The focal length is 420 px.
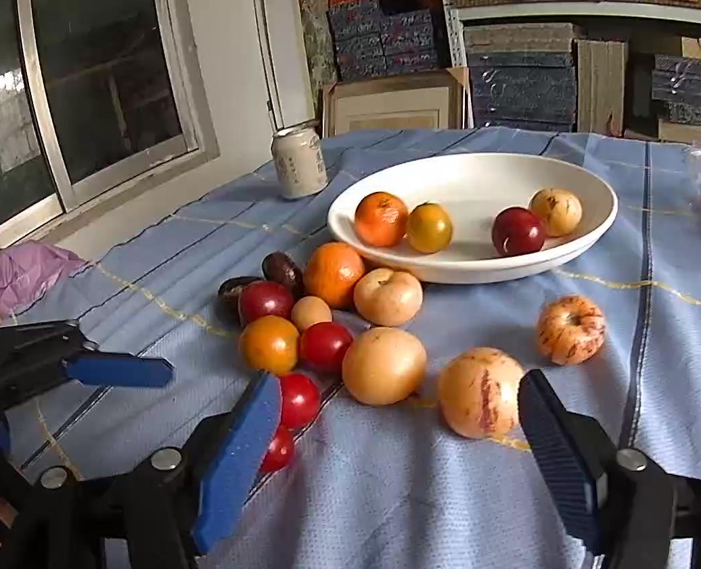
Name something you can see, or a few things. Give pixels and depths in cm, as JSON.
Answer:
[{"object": "white can", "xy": [300, 162], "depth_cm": 51.2}, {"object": "streaked pale fruit", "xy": [479, 393], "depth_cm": 17.5}, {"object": "white bowl", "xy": [580, 240], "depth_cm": 24.7}]

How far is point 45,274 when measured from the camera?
78.1cm

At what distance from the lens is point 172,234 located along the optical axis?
1.789 ft

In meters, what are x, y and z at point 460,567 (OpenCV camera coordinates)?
(0.039, 0.112, 0.131)

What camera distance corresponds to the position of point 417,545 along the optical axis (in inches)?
5.63

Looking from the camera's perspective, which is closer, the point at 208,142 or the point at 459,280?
the point at 459,280

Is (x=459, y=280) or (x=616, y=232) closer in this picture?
(x=459, y=280)

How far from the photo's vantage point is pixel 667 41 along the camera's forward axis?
852 mm

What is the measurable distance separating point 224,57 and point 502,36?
3.385 ft

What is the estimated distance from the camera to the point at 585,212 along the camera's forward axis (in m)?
0.318

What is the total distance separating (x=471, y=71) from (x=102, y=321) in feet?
4.700

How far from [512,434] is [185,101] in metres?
1.613

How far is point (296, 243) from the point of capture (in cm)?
42.2

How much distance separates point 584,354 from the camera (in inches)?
7.65

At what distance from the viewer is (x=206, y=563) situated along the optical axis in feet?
0.497

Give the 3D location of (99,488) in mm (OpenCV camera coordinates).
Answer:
(-56, 44, 70)

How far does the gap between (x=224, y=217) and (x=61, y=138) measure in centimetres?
104.8
